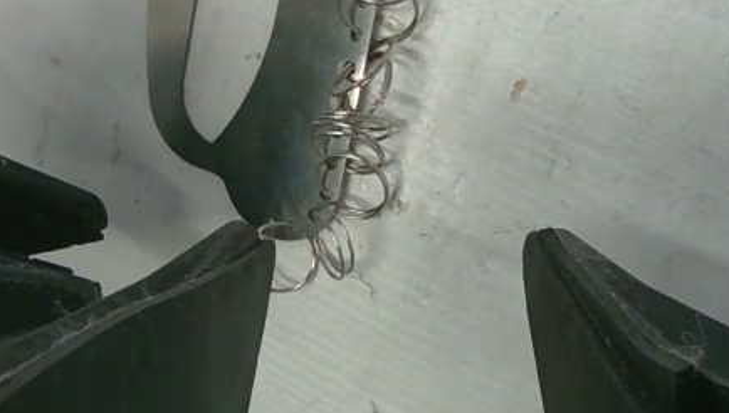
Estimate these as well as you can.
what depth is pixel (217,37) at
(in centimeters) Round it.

24cm from the camera.

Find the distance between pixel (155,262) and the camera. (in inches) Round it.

About 11in.

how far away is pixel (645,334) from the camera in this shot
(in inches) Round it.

Roughly 3in from the viewpoint.

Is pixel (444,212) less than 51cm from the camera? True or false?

true

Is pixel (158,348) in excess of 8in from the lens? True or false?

false

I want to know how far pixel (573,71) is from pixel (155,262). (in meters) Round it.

~0.16m

